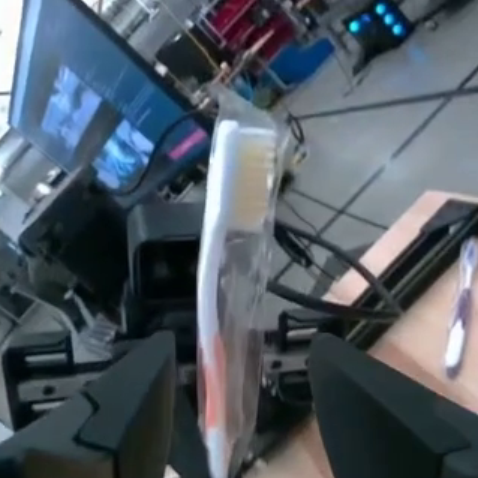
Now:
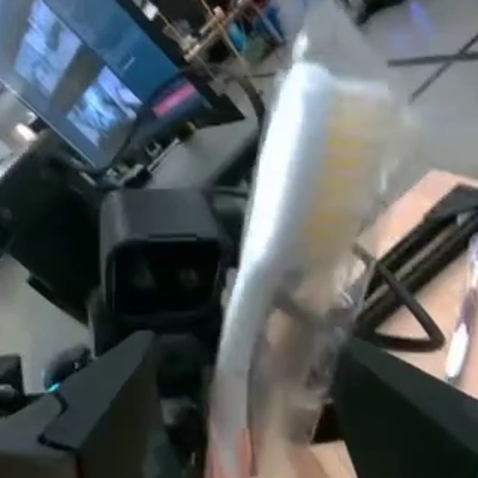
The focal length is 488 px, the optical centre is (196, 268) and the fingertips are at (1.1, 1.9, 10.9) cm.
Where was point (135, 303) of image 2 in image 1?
[157, 290]
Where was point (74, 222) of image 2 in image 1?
[107, 238]
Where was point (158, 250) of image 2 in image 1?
[171, 248]
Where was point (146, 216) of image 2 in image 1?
[161, 222]
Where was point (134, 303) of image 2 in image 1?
[155, 290]
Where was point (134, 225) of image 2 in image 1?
[152, 229]
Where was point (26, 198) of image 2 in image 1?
[72, 214]
